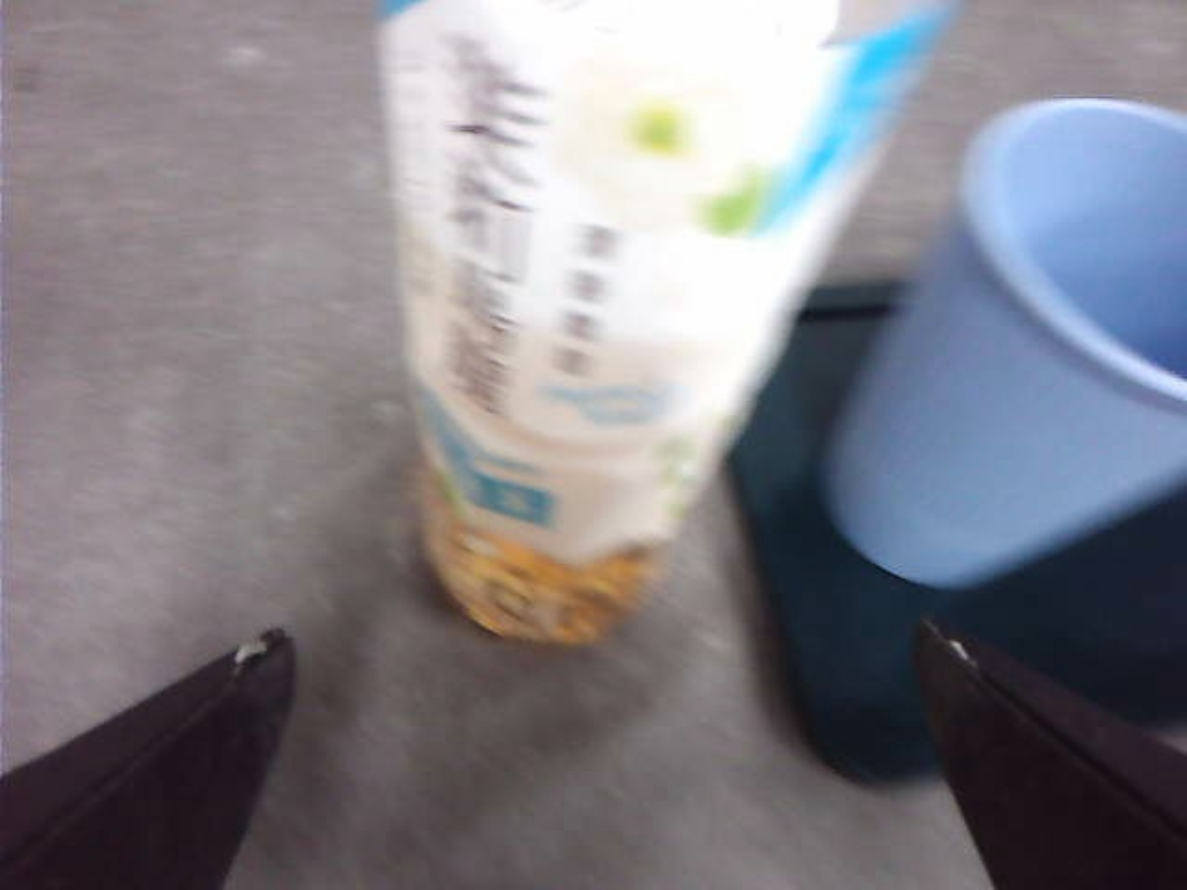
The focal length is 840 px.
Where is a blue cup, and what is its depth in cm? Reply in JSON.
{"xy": [1015, 416], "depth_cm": 16.9}
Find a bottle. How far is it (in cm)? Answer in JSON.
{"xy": [627, 177], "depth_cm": 9.5}
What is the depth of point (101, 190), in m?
0.285
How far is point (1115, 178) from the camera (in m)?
0.196
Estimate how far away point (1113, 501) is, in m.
0.185
